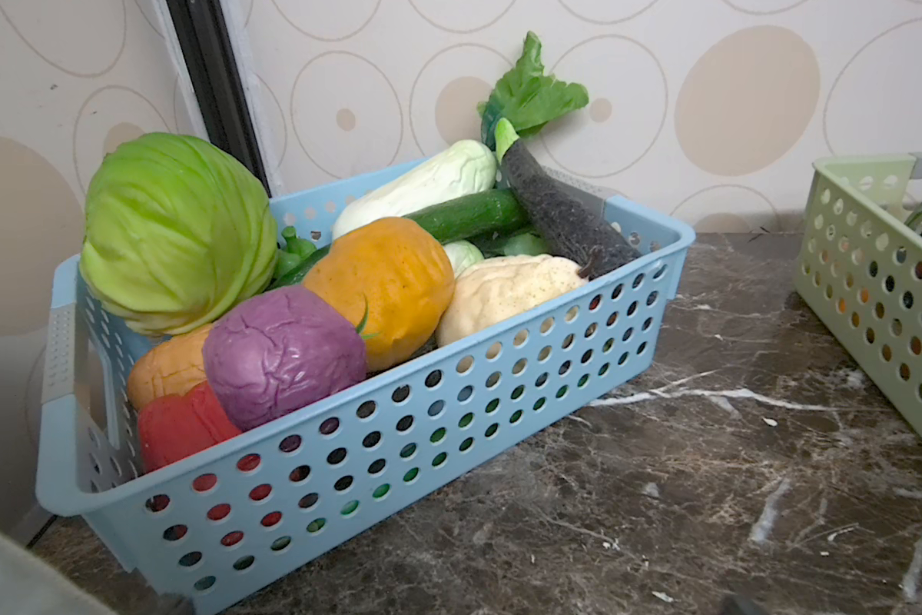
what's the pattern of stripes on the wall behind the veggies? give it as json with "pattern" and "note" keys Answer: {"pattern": "circles", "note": "the wall doesn't have stripes, it has circles and dots on it"}
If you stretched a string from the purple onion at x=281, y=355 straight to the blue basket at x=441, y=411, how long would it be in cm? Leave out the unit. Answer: 7.4
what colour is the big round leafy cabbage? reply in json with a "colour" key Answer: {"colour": "green"}
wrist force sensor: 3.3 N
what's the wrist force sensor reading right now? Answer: the wrist force sensor reads 3.3 N.
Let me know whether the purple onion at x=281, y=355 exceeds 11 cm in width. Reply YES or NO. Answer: NO.
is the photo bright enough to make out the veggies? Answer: yes, the lighting is fairly even and the veggies are easy to make out.
